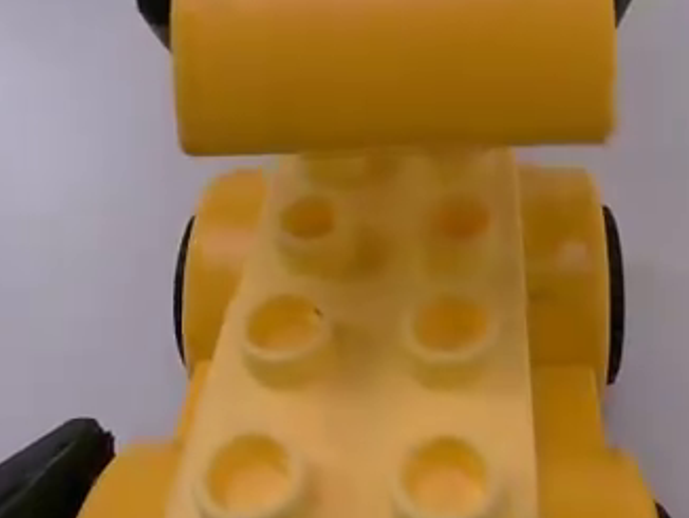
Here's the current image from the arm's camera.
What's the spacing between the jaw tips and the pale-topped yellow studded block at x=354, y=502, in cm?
3.3 centimeters
